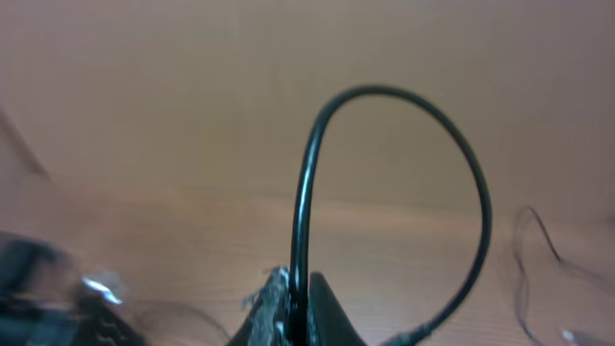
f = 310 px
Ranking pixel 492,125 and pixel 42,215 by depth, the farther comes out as pixel 42,215.
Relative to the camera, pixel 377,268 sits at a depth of 62.8 centimetres.
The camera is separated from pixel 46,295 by 35.6 centimetres.
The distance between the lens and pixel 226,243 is 70.6 centimetres.
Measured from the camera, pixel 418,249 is 65.4 centimetres away.
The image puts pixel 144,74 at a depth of 65.3 centimetres.
